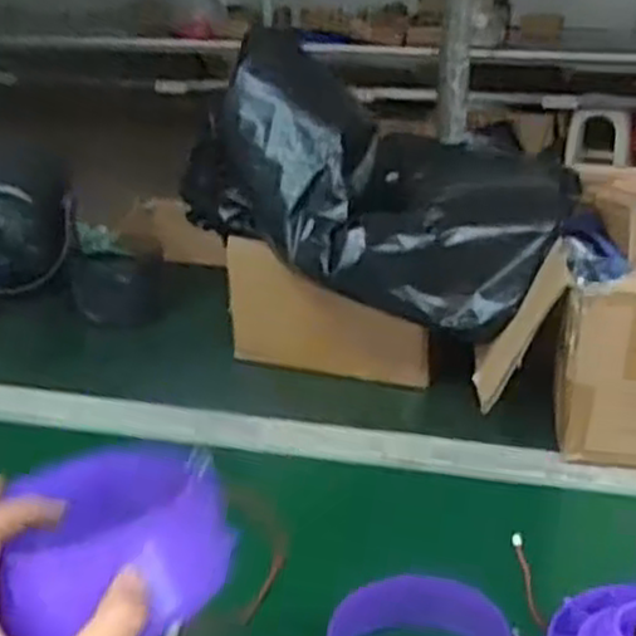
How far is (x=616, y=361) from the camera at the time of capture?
0.741 m

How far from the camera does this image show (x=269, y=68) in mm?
827

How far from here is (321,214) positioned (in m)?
0.811

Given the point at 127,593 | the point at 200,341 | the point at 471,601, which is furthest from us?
the point at 200,341

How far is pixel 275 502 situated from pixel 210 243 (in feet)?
1.256

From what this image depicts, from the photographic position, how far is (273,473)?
0.806m

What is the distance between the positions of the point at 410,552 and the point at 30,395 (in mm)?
409

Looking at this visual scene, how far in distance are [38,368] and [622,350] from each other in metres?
0.703

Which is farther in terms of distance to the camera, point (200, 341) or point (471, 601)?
point (200, 341)

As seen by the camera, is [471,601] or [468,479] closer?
[471,601]

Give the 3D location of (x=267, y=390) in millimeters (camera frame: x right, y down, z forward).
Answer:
(-59, 84, 1054)

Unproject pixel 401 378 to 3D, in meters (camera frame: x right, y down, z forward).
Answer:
(0.087, 0.064, 0.943)

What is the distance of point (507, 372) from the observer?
2.550 feet

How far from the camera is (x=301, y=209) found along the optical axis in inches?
31.96

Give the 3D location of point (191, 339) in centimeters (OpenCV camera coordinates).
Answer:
(-15.0, 2.7, 109.1)

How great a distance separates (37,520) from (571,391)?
0.494 m

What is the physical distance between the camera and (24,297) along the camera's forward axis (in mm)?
1119

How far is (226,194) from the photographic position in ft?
2.983

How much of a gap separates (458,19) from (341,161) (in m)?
1.628

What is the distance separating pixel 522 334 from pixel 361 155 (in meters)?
0.249

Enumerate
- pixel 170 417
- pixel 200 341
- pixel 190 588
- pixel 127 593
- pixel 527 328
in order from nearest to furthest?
pixel 127 593, pixel 190 588, pixel 527 328, pixel 170 417, pixel 200 341

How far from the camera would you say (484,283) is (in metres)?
0.825

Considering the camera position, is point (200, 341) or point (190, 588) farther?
point (200, 341)
